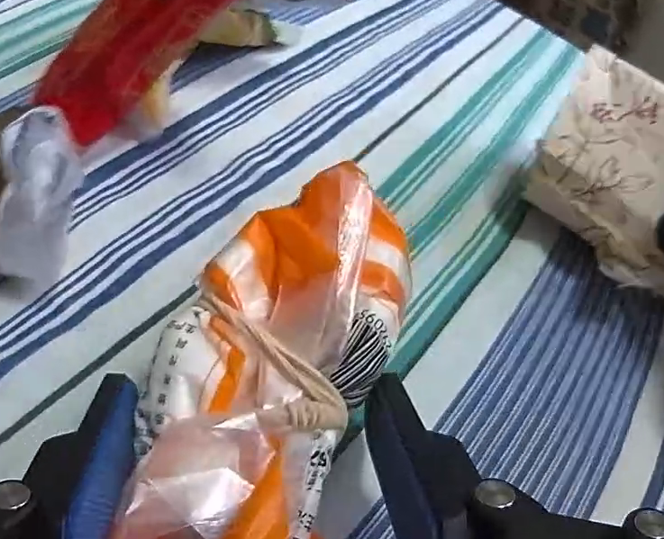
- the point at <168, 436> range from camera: 3.7 in
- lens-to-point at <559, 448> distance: 5.6 in
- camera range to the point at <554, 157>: 6.6 in
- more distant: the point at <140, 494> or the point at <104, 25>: The point at <104, 25>
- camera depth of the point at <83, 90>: 5.7 in
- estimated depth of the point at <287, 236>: 4.7 in
